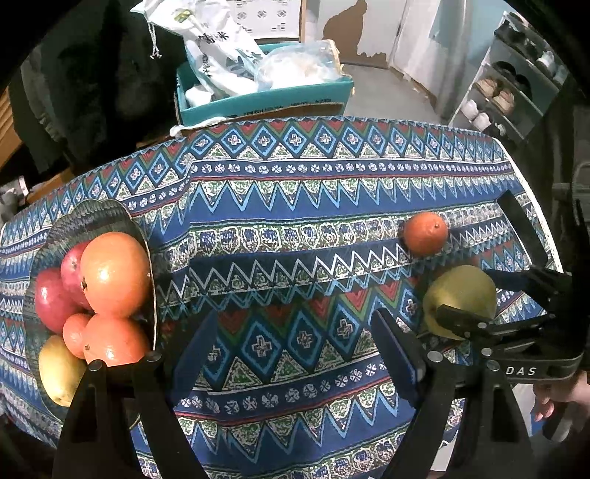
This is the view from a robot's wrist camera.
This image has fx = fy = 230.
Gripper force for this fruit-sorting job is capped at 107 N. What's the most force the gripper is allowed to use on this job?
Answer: 107 N
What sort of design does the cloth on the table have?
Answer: It has rows of diamonds, zigzags and small floral motifs in blue, white, red and green.
From this vantage point, how far off is point (372, 238) (mm)? Reply in plain English.
Answer: It's 213mm away.
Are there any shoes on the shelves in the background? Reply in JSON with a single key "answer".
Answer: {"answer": "yes"}
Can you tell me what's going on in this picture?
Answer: Black robotic grippers reach over a table with a patterned blue cloth, where a bowl of fruit sits on the left and one gripper is at a yellowish-green fruit on the right.
Pick the farther one: point (291, 289) or point (367, 180). Reply in plain English.
Answer: The more distant is point (367, 180).
Work out how far the teal box @ (266, 100) is from the camera's viewpoint. Measure in mm. Reply in plain English.
Answer: Depth: 340mm.
